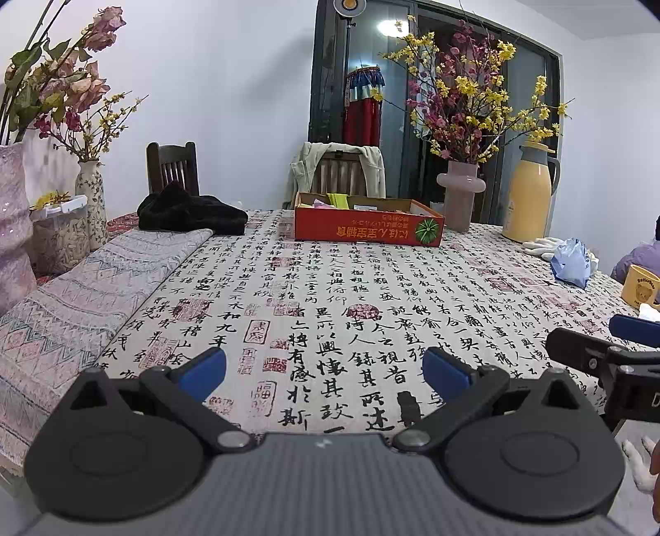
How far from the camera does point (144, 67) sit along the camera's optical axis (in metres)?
0.748

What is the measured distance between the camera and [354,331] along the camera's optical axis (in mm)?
334

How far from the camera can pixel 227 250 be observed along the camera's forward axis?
55.6 cm

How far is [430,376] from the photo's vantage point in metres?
0.127

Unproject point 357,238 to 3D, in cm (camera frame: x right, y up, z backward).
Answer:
(6.7, 7.4, -63.8)

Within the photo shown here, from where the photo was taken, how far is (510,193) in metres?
0.787

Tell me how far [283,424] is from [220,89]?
201.9cm

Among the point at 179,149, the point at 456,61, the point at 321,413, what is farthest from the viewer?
the point at 179,149

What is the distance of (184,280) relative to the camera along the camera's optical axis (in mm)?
423

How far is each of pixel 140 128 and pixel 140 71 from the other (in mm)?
207

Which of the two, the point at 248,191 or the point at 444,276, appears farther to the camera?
the point at 248,191

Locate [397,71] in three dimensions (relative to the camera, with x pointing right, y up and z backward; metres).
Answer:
(0.573, 1.601, -2.026)

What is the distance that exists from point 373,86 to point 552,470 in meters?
1.822

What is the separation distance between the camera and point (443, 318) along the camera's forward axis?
0.369 meters

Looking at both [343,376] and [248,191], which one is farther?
[248,191]

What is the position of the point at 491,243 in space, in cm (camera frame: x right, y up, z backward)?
(44.4, 7.9, -73.6)

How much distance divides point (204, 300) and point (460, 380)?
339 millimetres

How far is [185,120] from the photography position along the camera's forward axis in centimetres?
117.8

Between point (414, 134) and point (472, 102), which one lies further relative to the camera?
point (414, 134)

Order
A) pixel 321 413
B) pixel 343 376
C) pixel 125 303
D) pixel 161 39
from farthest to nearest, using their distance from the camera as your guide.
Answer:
1. pixel 161 39
2. pixel 125 303
3. pixel 343 376
4. pixel 321 413

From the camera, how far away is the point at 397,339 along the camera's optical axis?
0.323 meters

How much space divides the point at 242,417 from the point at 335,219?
0.470m

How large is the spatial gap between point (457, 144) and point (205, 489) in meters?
0.906
